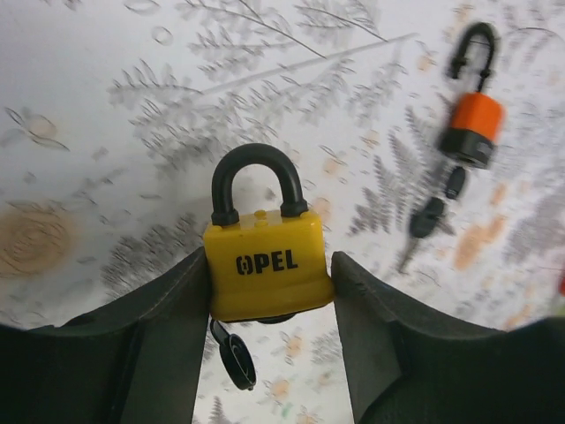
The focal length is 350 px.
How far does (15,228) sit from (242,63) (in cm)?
11.0

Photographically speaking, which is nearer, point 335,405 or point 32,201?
point 32,201

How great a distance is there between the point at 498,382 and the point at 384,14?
190 millimetres

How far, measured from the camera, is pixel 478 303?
14.89 inches

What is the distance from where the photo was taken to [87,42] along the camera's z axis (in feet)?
0.390

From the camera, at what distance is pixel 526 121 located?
0.300 metres

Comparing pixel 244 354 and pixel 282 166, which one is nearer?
pixel 282 166

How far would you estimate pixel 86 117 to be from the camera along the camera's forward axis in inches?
4.96

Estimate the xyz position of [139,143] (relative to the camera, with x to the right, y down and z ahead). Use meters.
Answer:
(-0.055, -0.029, 0.139)

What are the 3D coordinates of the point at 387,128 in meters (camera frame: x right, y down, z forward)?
(0.068, -0.053, 0.210)

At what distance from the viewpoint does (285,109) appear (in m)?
0.169

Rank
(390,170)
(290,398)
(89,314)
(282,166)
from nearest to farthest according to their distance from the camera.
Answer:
1. (89,314)
2. (282,166)
3. (390,170)
4. (290,398)

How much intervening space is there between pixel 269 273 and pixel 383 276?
6.37 inches

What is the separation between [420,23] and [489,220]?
0.209 meters

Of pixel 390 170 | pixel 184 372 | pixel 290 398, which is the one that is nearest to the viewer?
pixel 184 372

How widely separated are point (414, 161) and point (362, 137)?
5.6 centimetres

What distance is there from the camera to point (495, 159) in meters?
0.293

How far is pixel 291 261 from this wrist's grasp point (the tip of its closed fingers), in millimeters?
25

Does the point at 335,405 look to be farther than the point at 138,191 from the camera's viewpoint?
Yes

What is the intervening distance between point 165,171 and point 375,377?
11.3cm

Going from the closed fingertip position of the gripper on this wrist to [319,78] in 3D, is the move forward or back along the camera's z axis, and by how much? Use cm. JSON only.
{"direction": "forward", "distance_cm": 2.4}

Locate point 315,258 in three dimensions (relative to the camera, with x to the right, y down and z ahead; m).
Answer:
(0.015, 0.016, 0.126)

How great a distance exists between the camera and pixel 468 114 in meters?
0.227

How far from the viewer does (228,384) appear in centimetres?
21.2

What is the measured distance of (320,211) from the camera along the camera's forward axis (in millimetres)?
205

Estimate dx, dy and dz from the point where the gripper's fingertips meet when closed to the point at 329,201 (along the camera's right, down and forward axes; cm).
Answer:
(3.3, -2.6, 5.6)

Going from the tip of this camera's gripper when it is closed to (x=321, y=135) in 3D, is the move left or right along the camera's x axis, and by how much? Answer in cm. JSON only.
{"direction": "right", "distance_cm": 2.6}
